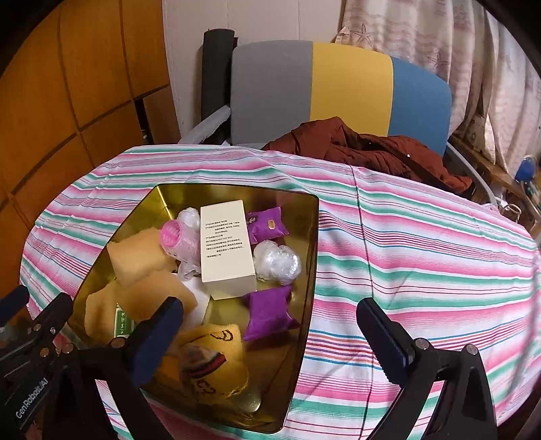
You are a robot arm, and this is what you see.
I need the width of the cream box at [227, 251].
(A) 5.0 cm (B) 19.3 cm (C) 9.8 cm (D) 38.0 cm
A
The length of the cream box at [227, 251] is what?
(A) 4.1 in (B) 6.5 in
A
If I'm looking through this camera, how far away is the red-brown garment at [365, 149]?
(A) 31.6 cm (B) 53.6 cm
B
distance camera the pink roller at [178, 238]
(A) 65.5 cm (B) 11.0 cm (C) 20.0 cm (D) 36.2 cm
C
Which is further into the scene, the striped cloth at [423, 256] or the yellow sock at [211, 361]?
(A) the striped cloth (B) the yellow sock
A
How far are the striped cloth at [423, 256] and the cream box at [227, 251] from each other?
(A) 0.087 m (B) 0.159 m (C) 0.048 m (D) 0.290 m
D
